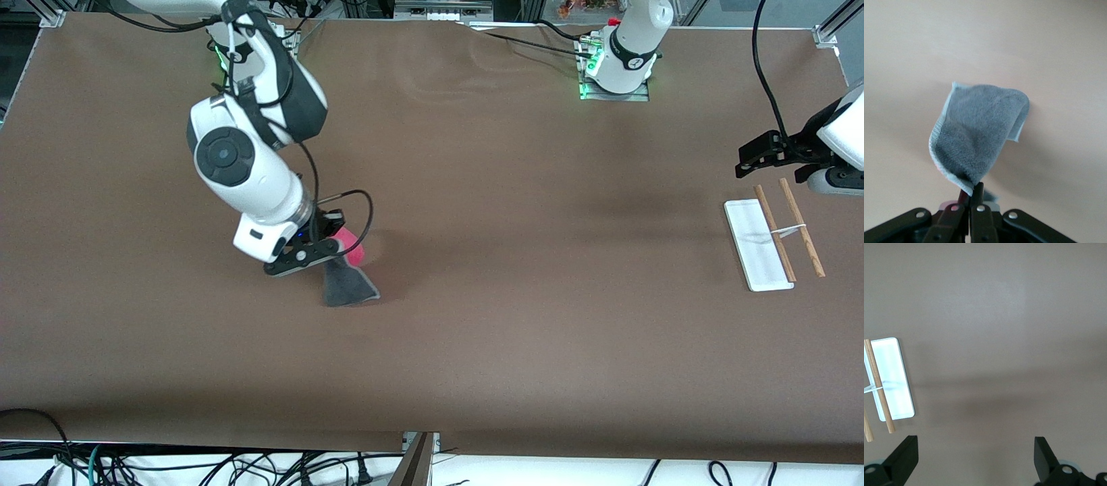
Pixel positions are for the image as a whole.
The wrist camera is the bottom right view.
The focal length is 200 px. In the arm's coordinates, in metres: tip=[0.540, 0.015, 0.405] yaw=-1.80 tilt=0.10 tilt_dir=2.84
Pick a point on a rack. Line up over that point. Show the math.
Rack: at (882, 387)
Where the gripper would land: (986, 361)
Error right in the picture ≈ -0.250 m
Error up in the picture ≈ -0.041 m
Picture right, in the arm's axes = (cos(yaw), sin(yaw)) = (cos(-1.80), sin(-1.80)) = (-0.227, -0.974)
Picture up, in the arm's axes = (-sin(yaw), cos(yaw)) = (0.974, -0.227)
Move = error right × picture right + error up × picture up = -0.250 × (-0.227, -0.974) + (-0.041) × (0.974, -0.227) = (0.017, 0.253) m
Goal = tip + move = (0.540, 0.015) + (0.017, 0.253) = (0.557, 0.268) m
Length of the move = √(0.017² + 0.253²) = 0.254 m
Lined up already (within 0.02 m)? 0.254 ≥ 0.02, so no
